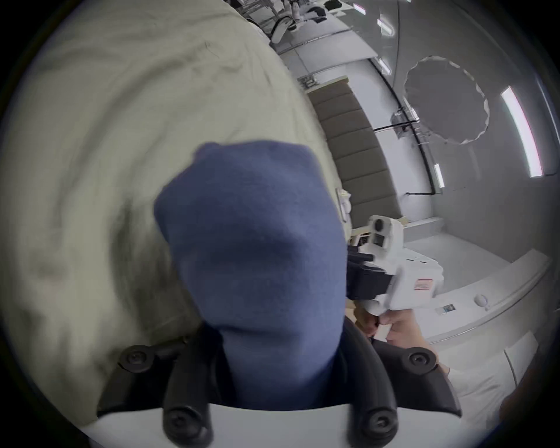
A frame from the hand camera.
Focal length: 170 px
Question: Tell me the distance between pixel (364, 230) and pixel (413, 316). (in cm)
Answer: 90.7

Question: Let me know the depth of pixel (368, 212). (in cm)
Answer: 95.8

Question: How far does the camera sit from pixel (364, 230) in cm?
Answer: 98.2

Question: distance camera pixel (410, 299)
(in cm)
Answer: 14.9

